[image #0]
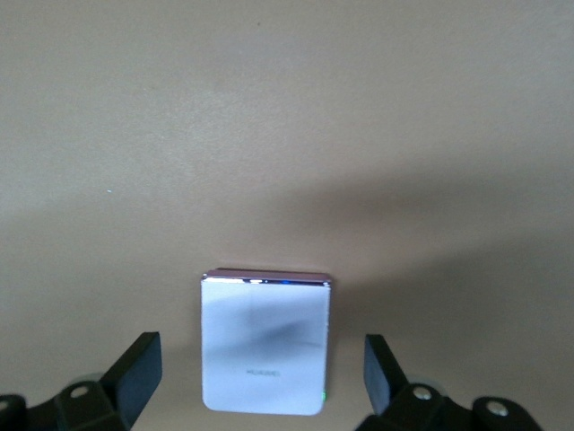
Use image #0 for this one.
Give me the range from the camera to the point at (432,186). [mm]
Approximately 196 mm

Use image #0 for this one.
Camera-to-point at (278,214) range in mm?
Approximately 206 mm

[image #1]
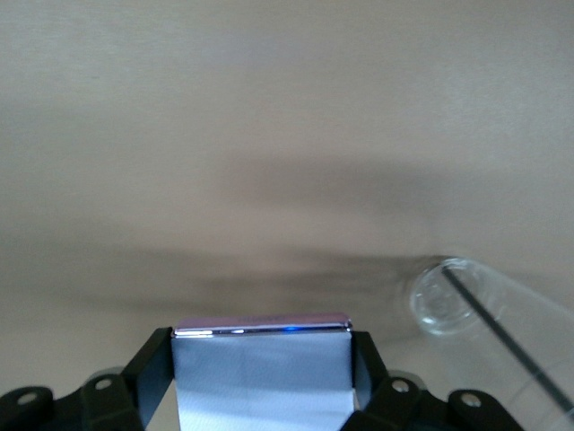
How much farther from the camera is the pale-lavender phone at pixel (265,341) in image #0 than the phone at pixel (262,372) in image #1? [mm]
65 mm

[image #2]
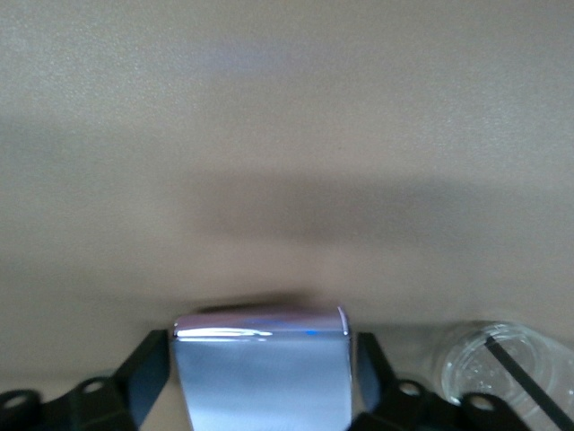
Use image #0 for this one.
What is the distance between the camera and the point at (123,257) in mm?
Approximately 218 mm

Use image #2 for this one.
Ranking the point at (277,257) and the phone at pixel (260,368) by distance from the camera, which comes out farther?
The point at (277,257)

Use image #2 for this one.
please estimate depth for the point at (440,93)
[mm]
Approximately 156 mm

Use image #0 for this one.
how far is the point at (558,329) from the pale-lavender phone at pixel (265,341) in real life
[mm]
Approximately 172 mm

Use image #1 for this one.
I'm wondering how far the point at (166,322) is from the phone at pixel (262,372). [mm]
Approximately 131 mm

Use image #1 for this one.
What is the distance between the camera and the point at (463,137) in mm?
Approximately 226 mm

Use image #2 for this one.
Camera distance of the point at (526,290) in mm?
Approximately 182 mm

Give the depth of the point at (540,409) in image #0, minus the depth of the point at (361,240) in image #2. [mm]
43 mm

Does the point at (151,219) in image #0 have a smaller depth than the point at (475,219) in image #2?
No

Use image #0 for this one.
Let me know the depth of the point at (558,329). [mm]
Approximately 202 mm

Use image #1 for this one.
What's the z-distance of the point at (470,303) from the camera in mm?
Approximately 232 mm

